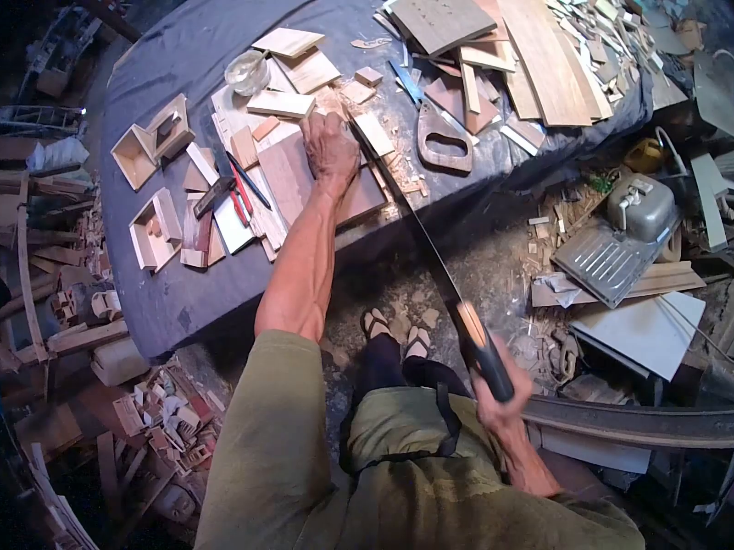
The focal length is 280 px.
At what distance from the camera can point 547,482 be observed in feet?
0.852

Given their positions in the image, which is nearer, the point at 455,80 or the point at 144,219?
the point at 455,80

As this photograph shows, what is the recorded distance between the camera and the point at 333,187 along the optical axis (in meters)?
0.368

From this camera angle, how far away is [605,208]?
40.86 inches

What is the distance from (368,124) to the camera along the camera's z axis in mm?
423

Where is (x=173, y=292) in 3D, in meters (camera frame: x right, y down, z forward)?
(-0.425, 0.039, 0.510)

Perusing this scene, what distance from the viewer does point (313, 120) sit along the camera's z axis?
0.382 meters

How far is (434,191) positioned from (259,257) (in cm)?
33.2

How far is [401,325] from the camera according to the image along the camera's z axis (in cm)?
125.5

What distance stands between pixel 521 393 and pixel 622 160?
1740mm

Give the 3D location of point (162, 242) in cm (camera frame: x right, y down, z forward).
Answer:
(-45.5, -7.0, 49.9)

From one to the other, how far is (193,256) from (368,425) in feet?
1.561

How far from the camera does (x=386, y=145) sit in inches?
16.60

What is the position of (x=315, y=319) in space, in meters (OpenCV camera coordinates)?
(-0.052, 0.045, 0.282)

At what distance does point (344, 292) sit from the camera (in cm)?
127.9

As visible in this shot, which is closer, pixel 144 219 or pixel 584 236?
pixel 144 219

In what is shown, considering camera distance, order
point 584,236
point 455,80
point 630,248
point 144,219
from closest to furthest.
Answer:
1. point 455,80
2. point 144,219
3. point 630,248
4. point 584,236

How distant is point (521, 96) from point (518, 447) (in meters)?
0.625

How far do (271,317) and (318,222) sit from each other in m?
0.134

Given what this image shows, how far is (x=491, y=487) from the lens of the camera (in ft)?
0.642

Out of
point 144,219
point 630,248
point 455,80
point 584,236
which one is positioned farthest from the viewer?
point 584,236

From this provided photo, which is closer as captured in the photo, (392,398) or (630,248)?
(392,398)

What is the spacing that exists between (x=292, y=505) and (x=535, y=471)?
33.7 centimetres
